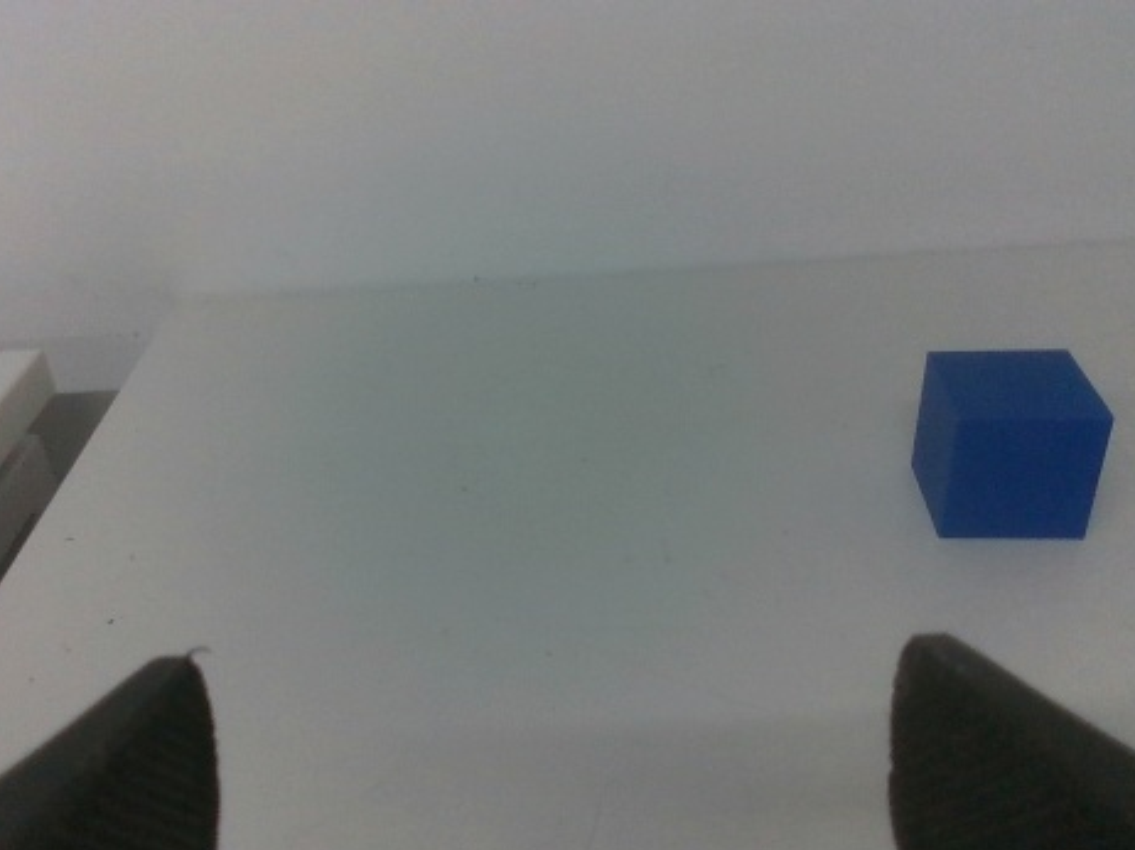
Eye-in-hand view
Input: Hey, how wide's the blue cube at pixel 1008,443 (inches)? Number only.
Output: 2.6
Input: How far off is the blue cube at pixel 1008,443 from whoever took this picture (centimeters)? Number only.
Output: 38.6
